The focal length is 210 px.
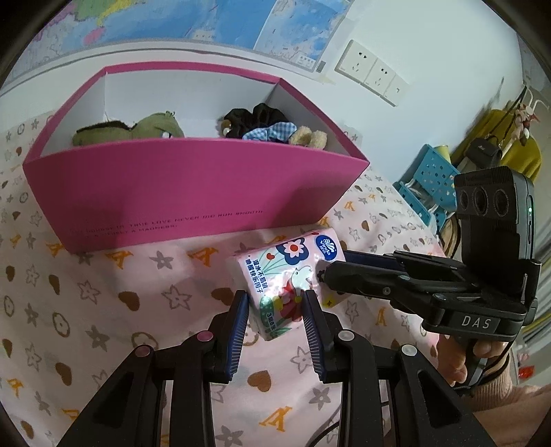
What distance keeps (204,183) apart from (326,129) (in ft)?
0.572

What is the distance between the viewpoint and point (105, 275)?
130 mm

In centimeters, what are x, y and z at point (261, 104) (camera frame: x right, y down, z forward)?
(-2.2, -20.3, 26.6)

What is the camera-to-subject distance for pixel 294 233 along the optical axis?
0.240m

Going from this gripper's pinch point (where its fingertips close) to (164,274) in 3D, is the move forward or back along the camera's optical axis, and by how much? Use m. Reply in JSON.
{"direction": "forward", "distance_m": 0.025}

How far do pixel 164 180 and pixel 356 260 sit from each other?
0.475 ft

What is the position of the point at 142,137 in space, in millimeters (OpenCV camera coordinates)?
(-133, -104, 161)

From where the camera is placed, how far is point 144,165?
0.101 m

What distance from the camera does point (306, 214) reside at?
23.5cm

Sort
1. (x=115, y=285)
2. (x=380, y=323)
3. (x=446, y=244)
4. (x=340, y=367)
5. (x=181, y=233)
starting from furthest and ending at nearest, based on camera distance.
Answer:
(x=446, y=244) → (x=380, y=323) → (x=181, y=233) → (x=115, y=285) → (x=340, y=367)

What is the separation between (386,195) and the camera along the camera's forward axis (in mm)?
411

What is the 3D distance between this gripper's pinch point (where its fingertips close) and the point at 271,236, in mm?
103

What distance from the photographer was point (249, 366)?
138 mm

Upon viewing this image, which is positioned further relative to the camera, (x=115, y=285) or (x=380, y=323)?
(x=380, y=323)

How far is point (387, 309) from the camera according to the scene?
222mm

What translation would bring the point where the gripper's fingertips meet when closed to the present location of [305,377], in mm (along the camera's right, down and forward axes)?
(24, 76, 15)

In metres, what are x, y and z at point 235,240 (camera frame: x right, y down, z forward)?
(-0.040, -0.001, 0.204)

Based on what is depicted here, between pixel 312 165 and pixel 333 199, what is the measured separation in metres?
0.074

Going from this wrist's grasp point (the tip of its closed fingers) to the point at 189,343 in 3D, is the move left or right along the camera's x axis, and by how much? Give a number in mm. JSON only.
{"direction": "left", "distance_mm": 34}

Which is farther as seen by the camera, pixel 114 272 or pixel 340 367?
pixel 114 272

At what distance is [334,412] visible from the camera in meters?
0.131

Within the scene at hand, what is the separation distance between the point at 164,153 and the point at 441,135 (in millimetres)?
997

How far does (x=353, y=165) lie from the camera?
0.610ft

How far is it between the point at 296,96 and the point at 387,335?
342 millimetres

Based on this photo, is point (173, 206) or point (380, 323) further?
point (380, 323)

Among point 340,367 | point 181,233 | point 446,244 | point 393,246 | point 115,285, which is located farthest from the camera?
point 446,244

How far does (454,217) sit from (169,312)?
4.341 feet
